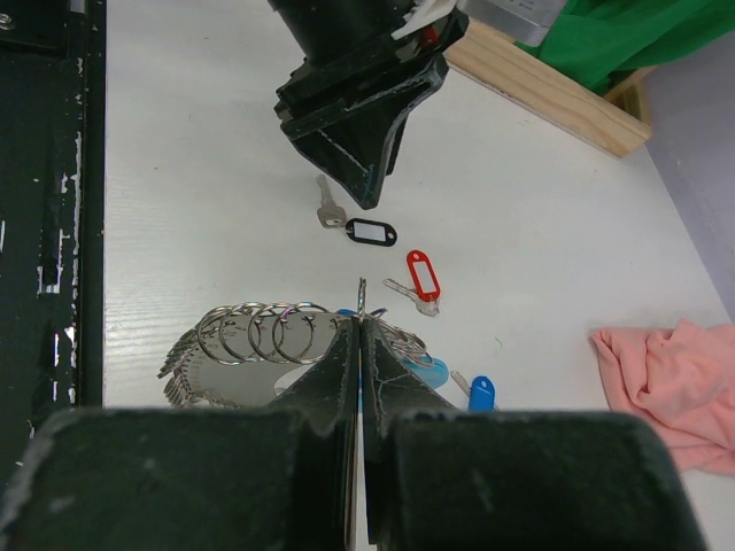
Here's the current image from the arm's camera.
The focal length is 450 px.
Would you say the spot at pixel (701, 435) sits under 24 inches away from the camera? Yes.
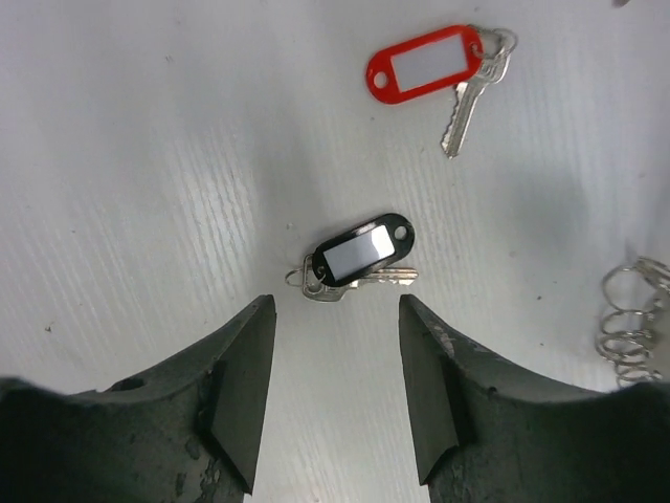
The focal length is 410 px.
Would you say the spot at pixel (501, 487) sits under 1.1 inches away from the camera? No.
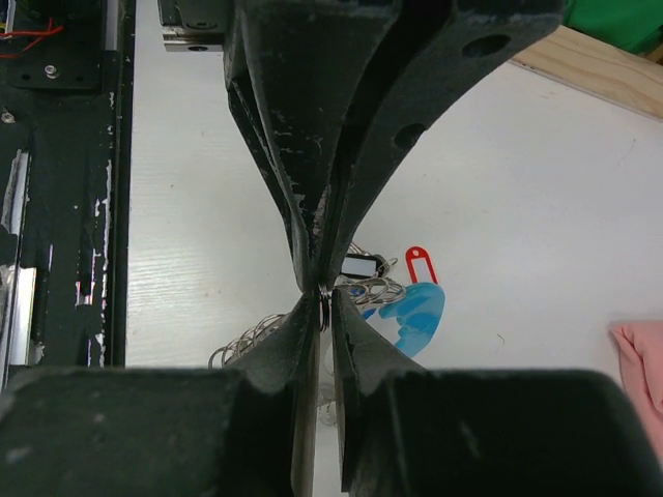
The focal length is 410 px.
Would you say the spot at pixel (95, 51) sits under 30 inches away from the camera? Yes.
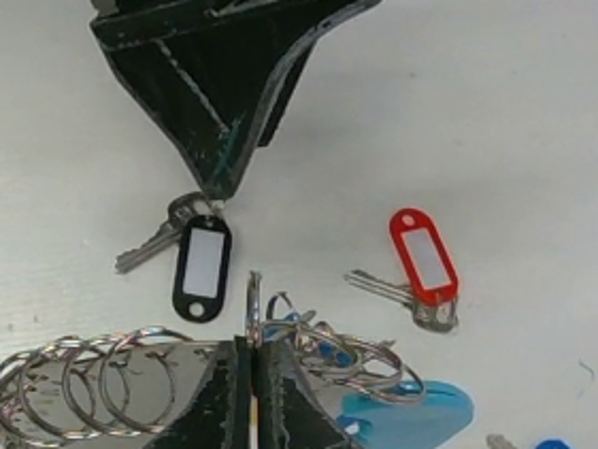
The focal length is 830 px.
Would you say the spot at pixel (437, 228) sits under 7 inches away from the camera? No.
